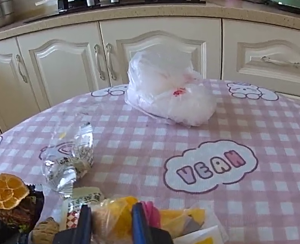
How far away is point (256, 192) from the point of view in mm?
184

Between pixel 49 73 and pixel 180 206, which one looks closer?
pixel 180 206

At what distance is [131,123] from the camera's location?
0.924 ft

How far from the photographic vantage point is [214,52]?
0.719 metres

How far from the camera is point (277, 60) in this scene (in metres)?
0.666

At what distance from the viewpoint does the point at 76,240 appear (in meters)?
0.080

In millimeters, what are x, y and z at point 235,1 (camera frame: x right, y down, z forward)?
(365, -495, 845)

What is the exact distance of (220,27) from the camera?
0.670m

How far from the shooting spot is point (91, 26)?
772mm

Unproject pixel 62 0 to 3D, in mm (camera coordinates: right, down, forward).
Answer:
(-372, -573, 947)

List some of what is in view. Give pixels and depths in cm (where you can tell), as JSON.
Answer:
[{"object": "white plastic bag", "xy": [169, 94], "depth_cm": 25.7}, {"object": "clear crumpled plastic bag", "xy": [69, 160]}, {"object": "clear-wrapped yellow bun wrapper", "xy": [113, 222]}]

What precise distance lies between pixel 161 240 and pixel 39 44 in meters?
0.961

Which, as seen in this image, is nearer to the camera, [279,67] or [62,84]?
[279,67]

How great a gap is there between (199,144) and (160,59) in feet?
0.381

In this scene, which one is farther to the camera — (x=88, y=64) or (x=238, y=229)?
(x=88, y=64)

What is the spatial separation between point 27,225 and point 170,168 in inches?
5.26

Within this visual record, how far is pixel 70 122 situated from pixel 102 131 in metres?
0.054

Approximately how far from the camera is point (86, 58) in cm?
85.1
